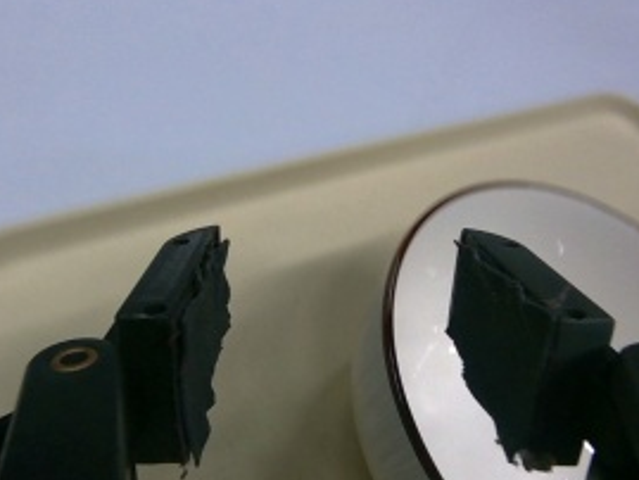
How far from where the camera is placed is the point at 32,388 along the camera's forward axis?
6.2 cm

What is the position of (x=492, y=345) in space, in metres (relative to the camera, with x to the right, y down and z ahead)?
(0.030, 0.018, 0.089)

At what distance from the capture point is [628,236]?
6.69 inches

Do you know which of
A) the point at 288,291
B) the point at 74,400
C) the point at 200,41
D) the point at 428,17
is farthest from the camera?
the point at 428,17

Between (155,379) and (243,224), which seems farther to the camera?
(243,224)

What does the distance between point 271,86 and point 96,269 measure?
0.126 metres

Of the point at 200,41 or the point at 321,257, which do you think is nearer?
the point at 321,257

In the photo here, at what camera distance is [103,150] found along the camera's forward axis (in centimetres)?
19.4

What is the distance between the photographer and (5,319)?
0.473ft

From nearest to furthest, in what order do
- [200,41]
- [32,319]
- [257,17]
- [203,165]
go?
1. [32,319]
2. [203,165]
3. [200,41]
4. [257,17]

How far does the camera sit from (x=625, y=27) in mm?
413

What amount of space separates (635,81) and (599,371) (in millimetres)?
362

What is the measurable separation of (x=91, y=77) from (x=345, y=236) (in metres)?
0.126

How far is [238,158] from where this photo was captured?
213 millimetres

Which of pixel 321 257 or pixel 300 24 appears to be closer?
pixel 321 257

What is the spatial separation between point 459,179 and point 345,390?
122 millimetres

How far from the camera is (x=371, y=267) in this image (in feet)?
0.650

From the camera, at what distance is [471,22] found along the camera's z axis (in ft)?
1.116

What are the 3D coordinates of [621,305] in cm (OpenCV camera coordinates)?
(9.7, 2.1, 17.0)

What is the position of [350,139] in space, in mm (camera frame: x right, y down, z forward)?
(14, -46, 241)

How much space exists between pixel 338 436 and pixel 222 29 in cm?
20.0

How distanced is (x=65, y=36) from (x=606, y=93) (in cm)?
29.7

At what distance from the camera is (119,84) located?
0.708ft
